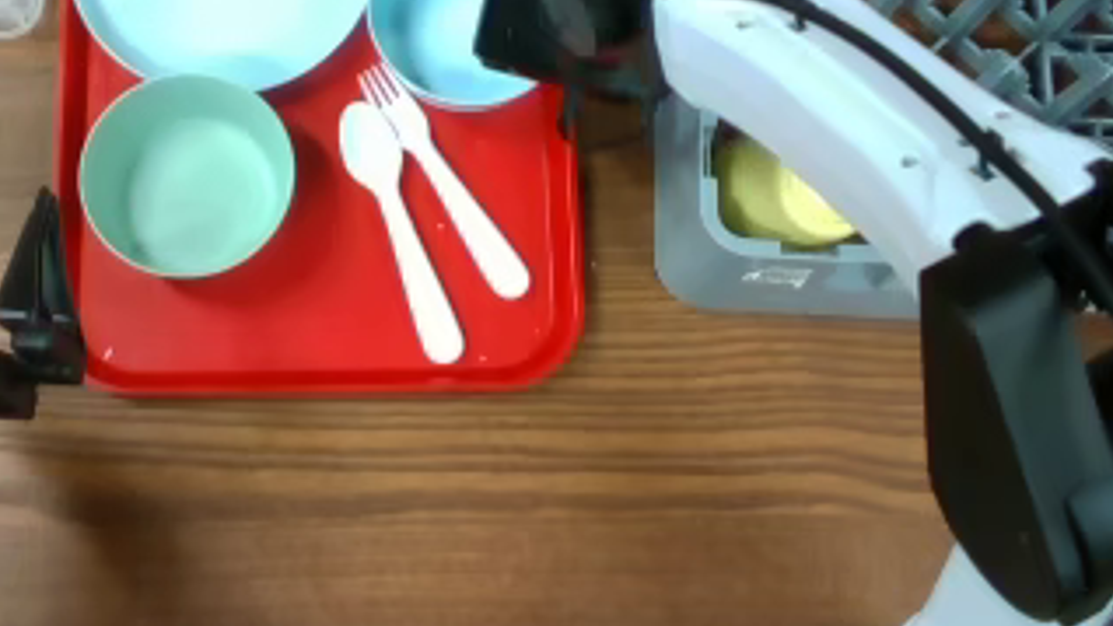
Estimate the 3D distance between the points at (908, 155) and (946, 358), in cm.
7.0
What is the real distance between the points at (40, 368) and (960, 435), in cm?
40.4
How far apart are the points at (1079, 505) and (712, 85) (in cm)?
20.2
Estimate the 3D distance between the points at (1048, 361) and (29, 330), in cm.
41.2
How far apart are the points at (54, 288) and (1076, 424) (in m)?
0.444
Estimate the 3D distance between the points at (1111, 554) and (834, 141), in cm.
15.1
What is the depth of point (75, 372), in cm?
72.1
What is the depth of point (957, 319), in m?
0.452
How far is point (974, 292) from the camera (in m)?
0.454
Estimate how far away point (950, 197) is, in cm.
48.6
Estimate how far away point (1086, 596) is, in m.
0.481
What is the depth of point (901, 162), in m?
0.505
